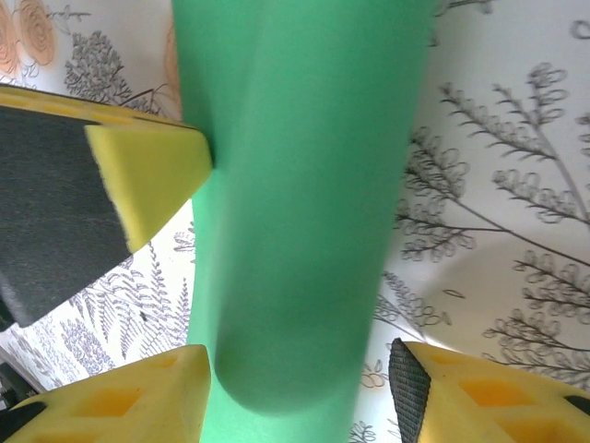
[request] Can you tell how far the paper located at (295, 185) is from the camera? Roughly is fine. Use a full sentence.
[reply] The distance from the camera to the paper located at (295, 185) is 85 mm.
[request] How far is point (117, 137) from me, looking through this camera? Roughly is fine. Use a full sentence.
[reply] Point (117, 137) is at a depth of 81 mm.
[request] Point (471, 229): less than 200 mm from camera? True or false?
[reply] true
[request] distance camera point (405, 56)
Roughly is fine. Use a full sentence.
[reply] The distance between the lens and point (405, 56) is 75 mm.
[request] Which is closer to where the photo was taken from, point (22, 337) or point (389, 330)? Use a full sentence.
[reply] Depth-wise, of point (22, 337) and point (389, 330), the nearer is point (389, 330).
